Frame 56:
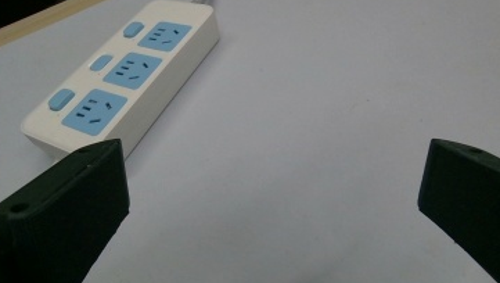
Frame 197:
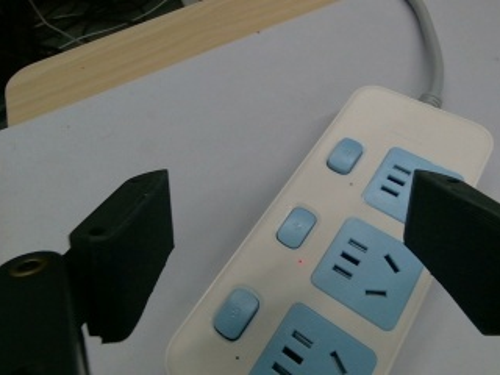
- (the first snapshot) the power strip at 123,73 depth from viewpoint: 217 millimeters.
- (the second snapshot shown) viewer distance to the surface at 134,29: 310 millimeters.
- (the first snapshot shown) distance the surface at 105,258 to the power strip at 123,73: 126 millimeters.
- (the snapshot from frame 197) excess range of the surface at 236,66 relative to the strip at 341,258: 105 millimeters.
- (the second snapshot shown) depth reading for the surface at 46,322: 55 millimeters.
